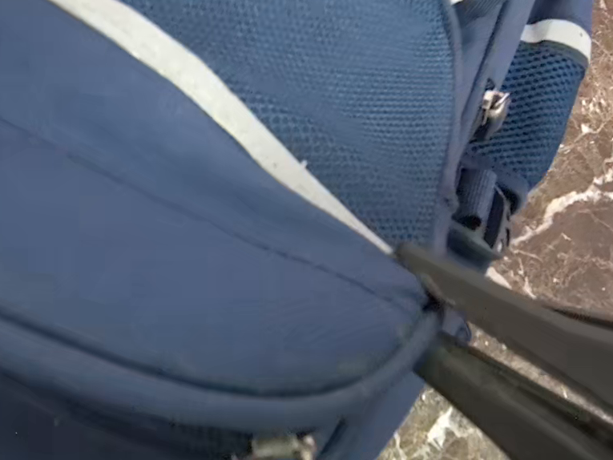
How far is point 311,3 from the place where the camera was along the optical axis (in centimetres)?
12.7

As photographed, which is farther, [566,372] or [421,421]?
[421,421]

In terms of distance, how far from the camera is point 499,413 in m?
0.09

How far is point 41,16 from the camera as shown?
0.09 meters

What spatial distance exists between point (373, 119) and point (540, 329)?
0.213 ft

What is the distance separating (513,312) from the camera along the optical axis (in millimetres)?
95

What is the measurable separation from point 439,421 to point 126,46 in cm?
21.5

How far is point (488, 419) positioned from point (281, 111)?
0.232ft

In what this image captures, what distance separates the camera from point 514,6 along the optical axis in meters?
0.18

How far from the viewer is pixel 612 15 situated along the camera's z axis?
0.41 meters

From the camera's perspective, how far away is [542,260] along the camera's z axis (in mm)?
315

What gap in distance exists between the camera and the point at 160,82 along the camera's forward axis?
0.305ft

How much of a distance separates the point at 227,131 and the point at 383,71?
0.182ft

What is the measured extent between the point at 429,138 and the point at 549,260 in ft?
0.67

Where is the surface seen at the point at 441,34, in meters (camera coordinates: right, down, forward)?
(0.037, -0.051, 0.156)

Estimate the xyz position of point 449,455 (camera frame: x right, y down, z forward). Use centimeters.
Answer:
(6.5, 9.7, 25.2)

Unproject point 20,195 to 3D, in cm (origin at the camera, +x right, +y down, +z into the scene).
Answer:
(-4.2, -0.5, 7.6)

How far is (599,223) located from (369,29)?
275 mm

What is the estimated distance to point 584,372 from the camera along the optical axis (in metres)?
0.09
